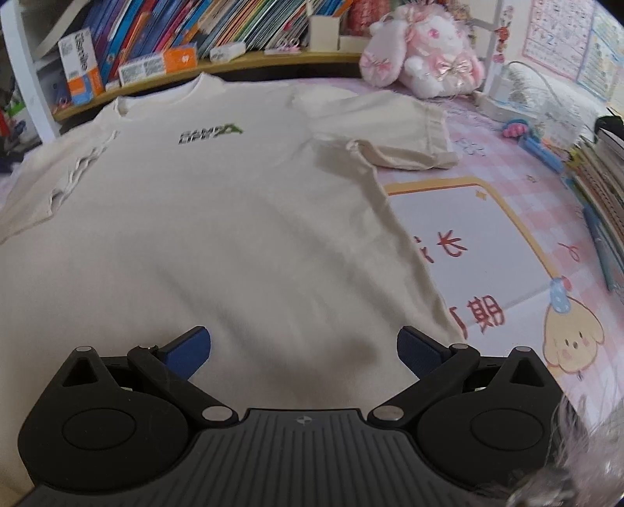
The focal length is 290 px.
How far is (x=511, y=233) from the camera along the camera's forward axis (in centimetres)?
22.2

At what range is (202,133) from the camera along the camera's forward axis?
1.029 feet

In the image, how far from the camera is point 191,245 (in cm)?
20.8

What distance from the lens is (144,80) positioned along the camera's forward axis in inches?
15.40

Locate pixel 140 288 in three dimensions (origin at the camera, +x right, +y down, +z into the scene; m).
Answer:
(-0.115, 0.021, 0.185)

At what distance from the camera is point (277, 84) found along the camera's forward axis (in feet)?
1.363

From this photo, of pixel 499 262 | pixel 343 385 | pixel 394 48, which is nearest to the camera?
pixel 343 385

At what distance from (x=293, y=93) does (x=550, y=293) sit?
1.360ft

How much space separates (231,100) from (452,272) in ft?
1.213

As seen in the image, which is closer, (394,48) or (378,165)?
(378,165)

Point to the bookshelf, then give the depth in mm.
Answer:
(218, 68), 410 mm

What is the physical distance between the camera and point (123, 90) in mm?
385

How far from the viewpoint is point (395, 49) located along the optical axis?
0.358 meters

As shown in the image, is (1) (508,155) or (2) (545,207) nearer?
(2) (545,207)

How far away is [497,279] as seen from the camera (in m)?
0.191

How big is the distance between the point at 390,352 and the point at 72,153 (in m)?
0.485

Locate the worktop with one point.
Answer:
[488,242]

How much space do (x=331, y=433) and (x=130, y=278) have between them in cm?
19.4

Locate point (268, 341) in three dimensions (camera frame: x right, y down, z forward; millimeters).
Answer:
(-19, 48, 165)
